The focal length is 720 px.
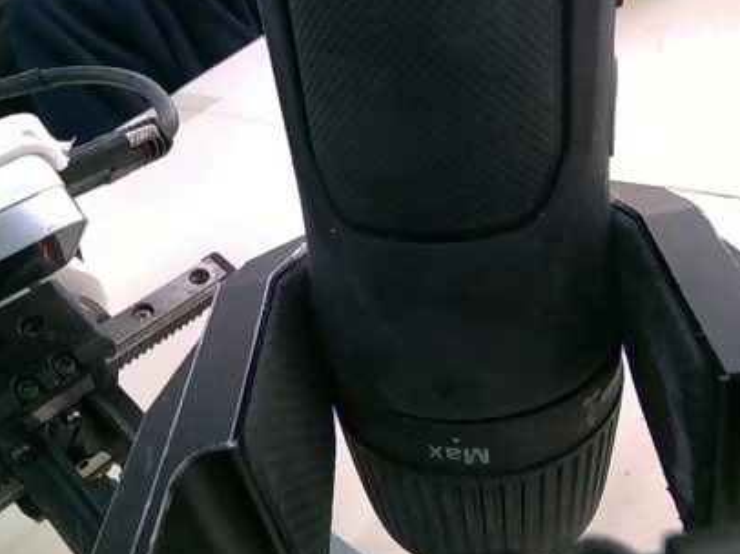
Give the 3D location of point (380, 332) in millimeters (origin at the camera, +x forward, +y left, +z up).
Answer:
(78, -1, -6)

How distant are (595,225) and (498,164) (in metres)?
0.02

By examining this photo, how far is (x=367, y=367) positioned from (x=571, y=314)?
0.077 ft

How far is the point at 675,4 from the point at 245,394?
0.49m

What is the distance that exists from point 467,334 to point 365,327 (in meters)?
0.01

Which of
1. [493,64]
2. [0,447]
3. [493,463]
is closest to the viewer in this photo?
[493,64]

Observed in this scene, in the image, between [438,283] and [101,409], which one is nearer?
[438,283]

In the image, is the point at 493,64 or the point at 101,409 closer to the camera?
the point at 493,64

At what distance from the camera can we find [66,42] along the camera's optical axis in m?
0.83

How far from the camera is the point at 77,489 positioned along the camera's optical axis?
0.17 m

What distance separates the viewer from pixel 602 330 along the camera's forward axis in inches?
3.20

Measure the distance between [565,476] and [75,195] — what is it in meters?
0.13

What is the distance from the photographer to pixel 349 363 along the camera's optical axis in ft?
0.28

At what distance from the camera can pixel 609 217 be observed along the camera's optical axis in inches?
3.09

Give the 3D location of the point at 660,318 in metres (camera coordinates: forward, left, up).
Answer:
(0.069, -0.029, -0.004)

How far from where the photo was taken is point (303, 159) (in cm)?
7.2

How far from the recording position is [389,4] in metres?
0.06

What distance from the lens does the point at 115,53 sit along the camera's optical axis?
0.85m

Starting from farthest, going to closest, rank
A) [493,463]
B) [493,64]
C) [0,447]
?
[0,447]
[493,463]
[493,64]

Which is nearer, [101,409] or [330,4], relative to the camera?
[330,4]

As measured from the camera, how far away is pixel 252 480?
0.212ft

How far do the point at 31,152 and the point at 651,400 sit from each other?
13.6 cm

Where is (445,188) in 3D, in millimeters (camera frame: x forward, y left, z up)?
(67, -7, 8)
